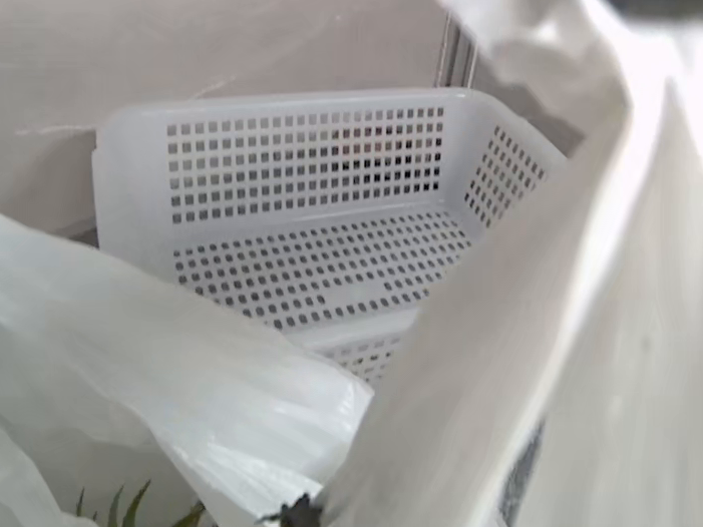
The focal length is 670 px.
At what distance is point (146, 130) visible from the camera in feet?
1.732

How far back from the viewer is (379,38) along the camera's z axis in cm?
75.2

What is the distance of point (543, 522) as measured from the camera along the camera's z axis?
70 millimetres

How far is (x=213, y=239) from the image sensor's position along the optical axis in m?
0.579

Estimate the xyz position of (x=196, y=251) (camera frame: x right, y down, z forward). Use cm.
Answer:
(-12.2, -1.2, 56.6)

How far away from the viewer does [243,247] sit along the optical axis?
1.899 feet

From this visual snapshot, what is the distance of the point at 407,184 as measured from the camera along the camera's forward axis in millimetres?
642

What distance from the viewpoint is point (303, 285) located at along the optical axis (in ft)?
1.806

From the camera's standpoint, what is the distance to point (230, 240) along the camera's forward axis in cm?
58.2

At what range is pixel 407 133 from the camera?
617 mm
